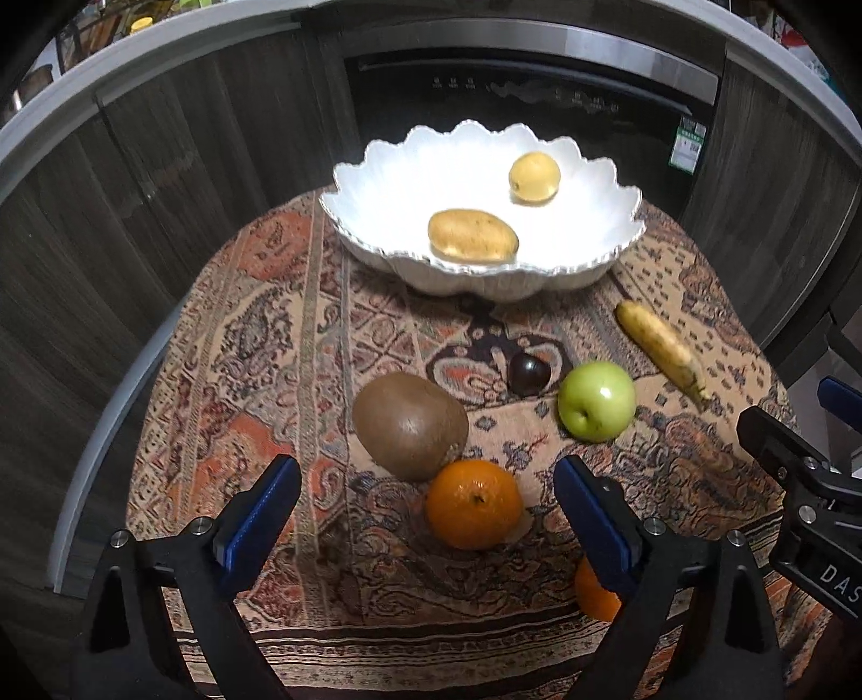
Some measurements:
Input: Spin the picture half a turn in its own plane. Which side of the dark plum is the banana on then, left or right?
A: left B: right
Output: A: left
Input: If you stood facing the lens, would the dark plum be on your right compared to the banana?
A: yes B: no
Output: A: yes
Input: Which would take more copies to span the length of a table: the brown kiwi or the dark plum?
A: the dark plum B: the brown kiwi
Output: A: the dark plum
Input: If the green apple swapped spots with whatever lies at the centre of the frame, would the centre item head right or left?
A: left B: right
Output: B: right
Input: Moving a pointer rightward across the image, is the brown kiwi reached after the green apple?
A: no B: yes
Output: A: no
